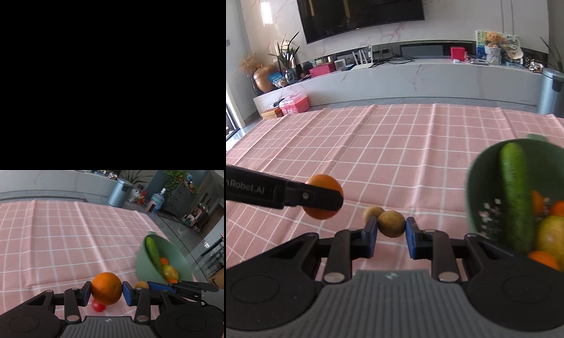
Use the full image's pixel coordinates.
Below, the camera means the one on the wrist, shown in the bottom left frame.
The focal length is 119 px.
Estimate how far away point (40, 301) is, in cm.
7.6
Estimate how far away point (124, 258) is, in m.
0.335
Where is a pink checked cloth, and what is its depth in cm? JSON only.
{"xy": [47, 248], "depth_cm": 25.4}
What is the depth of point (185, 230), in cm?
261.7
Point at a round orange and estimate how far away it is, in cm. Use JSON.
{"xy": [106, 288], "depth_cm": 12.6}
